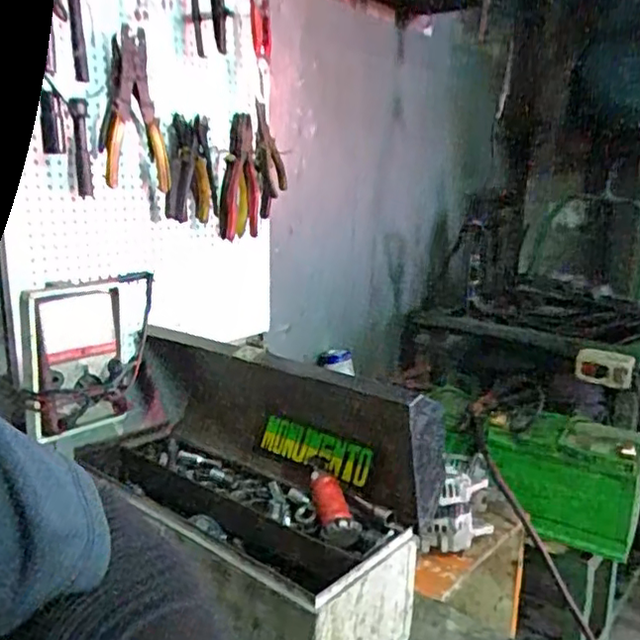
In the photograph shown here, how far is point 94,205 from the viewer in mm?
892

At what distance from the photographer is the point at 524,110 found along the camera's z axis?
1.293 metres

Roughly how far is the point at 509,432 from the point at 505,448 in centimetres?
3.4

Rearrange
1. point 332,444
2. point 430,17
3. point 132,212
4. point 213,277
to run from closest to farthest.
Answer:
point 332,444, point 132,212, point 213,277, point 430,17

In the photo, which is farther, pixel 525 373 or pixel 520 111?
pixel 525 373

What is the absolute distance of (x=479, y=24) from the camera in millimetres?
1155

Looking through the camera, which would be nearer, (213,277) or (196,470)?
(196,470)

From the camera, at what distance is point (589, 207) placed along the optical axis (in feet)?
5.116

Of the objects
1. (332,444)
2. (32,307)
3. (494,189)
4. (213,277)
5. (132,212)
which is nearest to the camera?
(32,307)

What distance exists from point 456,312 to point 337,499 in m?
0.939

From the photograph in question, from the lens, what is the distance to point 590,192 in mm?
1506

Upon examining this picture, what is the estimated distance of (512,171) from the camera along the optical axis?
1.485 meters

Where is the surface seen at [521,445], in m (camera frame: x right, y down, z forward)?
(0.407, 0.253, 1.277)

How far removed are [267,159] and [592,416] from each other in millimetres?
908

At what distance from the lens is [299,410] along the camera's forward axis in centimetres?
85.1

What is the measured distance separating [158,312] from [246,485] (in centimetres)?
31.3

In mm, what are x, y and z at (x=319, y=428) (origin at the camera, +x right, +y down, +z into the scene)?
(-1, 150, 877)

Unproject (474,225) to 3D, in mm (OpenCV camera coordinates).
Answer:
(366, -225, 1503)

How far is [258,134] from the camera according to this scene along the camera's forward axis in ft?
3.597

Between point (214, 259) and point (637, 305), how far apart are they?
1057mm

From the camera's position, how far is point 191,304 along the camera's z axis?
1041mm

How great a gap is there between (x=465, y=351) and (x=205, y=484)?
880 millimetres

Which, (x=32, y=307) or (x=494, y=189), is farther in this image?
(x=494, y=189)
